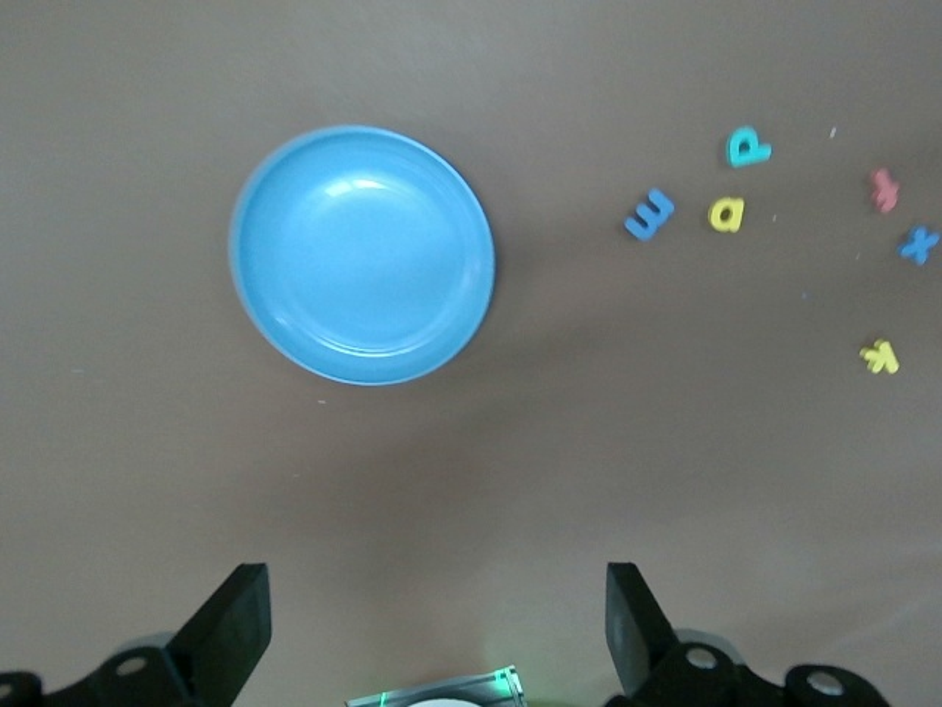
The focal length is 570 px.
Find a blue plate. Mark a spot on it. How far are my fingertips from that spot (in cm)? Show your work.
Where the fingertips would meet: pixel (439, 575), depth: about 16.4 cm
Blue plate: pixel (361, 255), depth: about 44.9 cm
Forward = object depth - fingertip depth = 44.9 - 16.4 = 28.5 cm
Right of the fingertips: about -8.0 cm
Down from the fingertips: about -14.4 cm
Distance = sqrt(forward^2 + right^2 + down^2) = sqrt(28.5^2 + (-8.0)^2 + (-14.4)^2) = 32.9 cm
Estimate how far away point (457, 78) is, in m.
0.41
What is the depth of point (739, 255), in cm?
46.7
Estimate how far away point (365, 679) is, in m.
0.62
